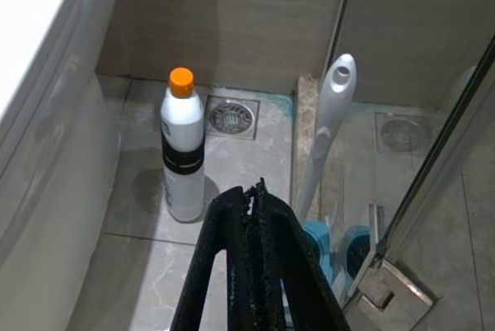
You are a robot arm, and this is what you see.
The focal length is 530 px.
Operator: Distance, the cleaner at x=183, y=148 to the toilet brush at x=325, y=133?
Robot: 30.5 cm
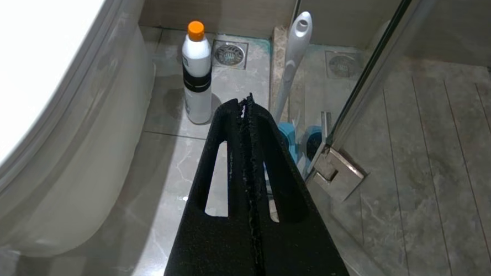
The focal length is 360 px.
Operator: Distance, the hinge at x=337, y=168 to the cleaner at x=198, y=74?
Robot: 37.6 cm
